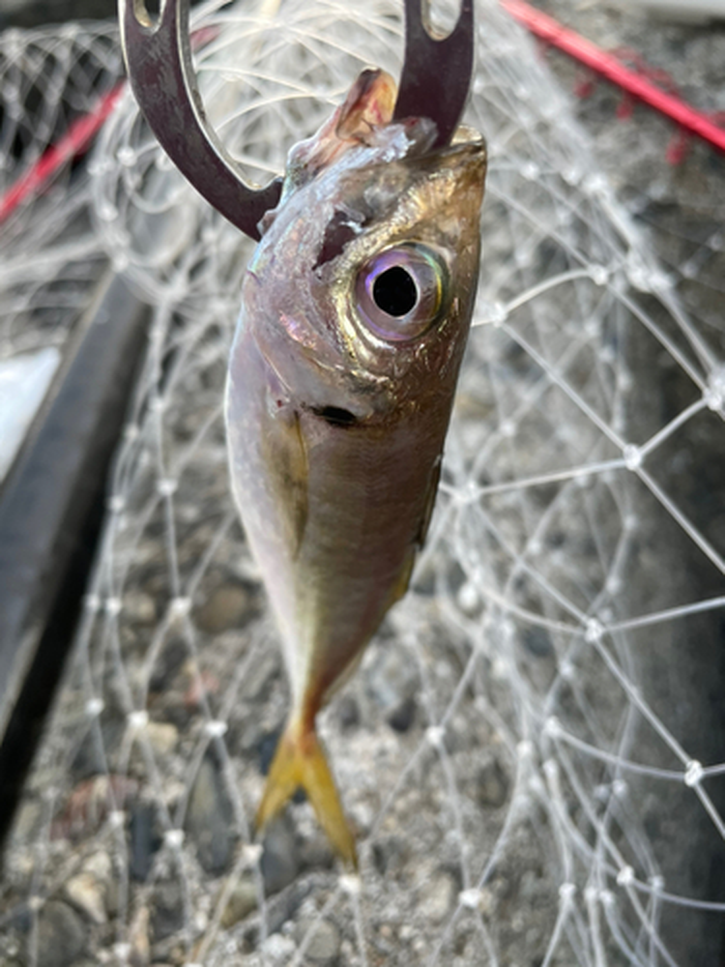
A gripper closing on the fish @ (347,393) needs an opening of about 3 centimeters.
The camera sees the fish @ (347,393) at a depth of 13 centimeters.
